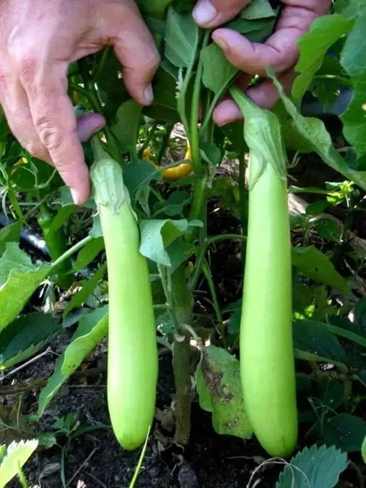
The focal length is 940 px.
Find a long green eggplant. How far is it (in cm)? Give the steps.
Position in the image: (126, 311)
Edge pixels: (95, 143), (136, 447)
Size in the image = sqrt((136 - 95)^2 + (447 - 143)^2) = 307 px
Physical size ≈ 21.5 cm
Depth = focal length * physical size / size in the image = 940 * 21.5 / 307 = 65.8 cm
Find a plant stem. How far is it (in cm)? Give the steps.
Position in the image: (183, 356)
Edge pixels: (181, 265), (184, 444)
Size in the image = sqrt((184 - 181)^2 + (444 - 265)^2) = 179 px
Physical size ≈ 15.5 cm
Depth = focal length * physical size / size in the image = 940 * 15.5 / 179 = 81.4 cm
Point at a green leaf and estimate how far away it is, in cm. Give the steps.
Position in the image: (74, 353)
Edge pixels: (38, 414), (107, 305)
Size in the image = sqrt((107 - 38)^2 + (414 - 305)^2) = 129 px
Physical size ≈ 9.7 cm
Depth = focal length * physical size / size in the image = 940 * 9.7 / 129 = 70.7 cm
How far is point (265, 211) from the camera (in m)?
0.64
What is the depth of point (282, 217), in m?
0.65
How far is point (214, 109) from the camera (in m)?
0.71
